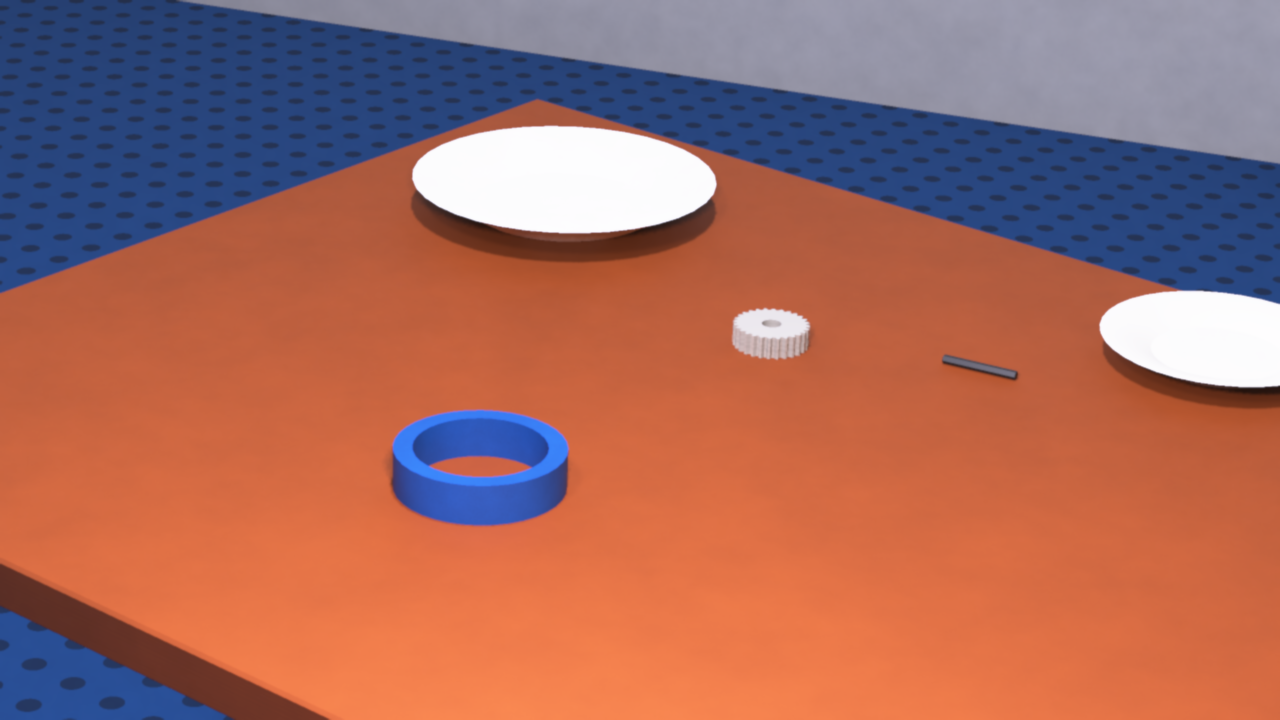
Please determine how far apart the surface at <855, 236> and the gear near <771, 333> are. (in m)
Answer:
0.22 m
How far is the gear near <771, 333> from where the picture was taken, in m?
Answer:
1.83 m
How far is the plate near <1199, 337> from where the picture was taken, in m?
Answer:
1.88 m
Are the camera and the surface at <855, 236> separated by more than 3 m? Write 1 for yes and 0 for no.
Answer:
0
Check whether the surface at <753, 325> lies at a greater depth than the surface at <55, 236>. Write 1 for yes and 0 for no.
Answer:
0
